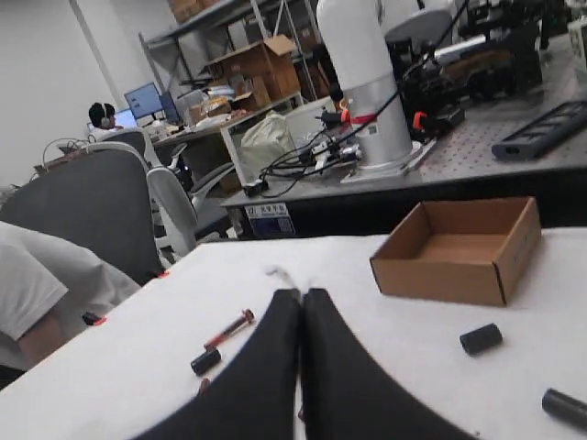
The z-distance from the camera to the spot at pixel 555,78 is 1044 mm.
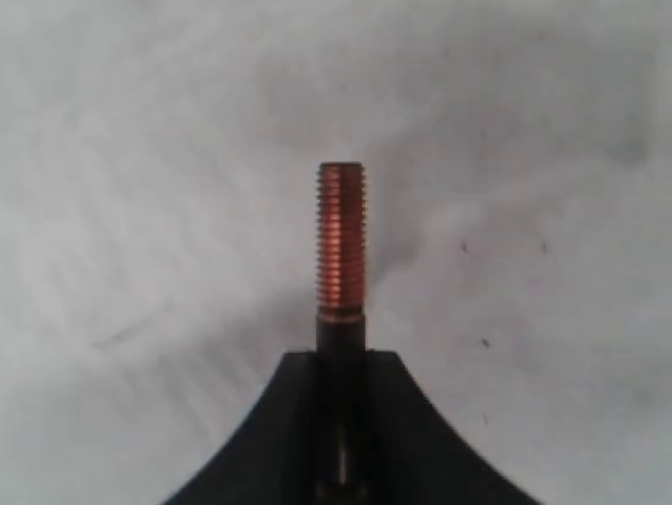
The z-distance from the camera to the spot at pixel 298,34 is 132 mm.
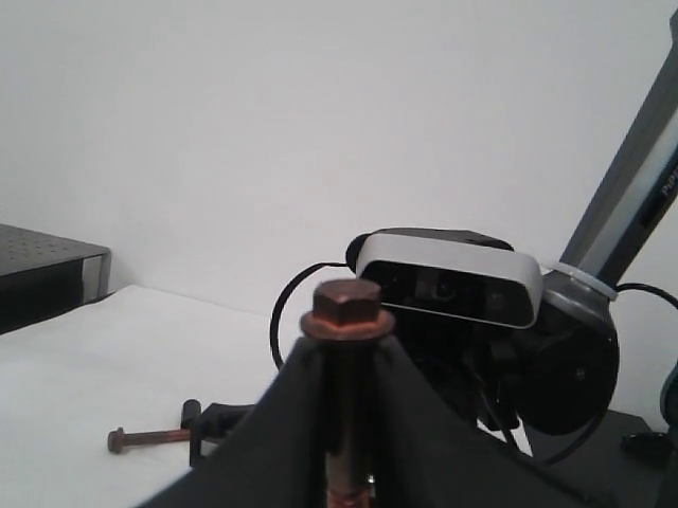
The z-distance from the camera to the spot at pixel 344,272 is 787 mm.
